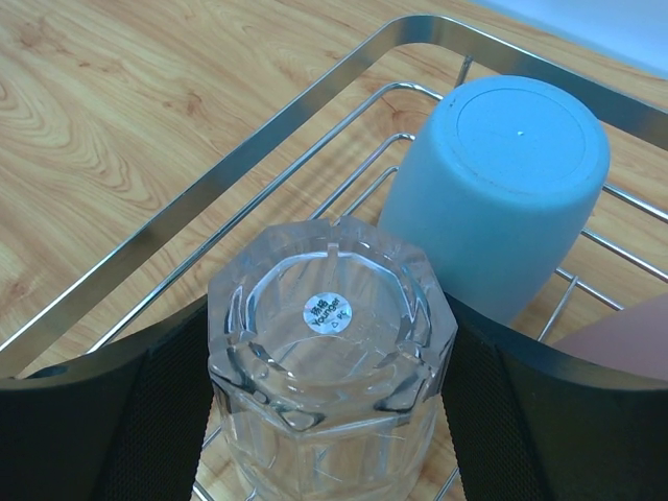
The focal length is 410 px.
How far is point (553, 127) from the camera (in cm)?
11.5
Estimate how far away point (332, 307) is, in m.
0.103
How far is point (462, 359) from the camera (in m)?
0.112
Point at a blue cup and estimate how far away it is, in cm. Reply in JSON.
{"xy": [501, 188], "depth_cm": 10.7}
